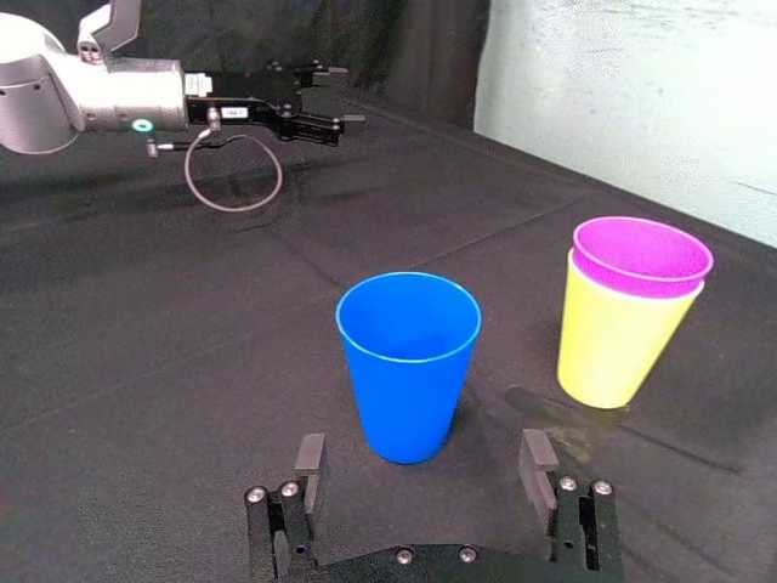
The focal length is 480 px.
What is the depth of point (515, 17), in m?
0.867
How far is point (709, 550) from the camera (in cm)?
20.8
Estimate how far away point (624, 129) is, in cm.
76.7
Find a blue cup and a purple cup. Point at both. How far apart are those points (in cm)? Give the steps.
Blue cup: at (408, 327), depth ≈ 25.4 cm
Purple cup: at (644, 258), depth ≈ 26.2 cm
Gap in the image plane ≈ 13.5 cm
Depth gap = 26.2 − 25.4 = 0.8 cm
Distance = √(gap in the image plane² + depth gap²) = √(13.5² + 0.8²) = 13.5 cm
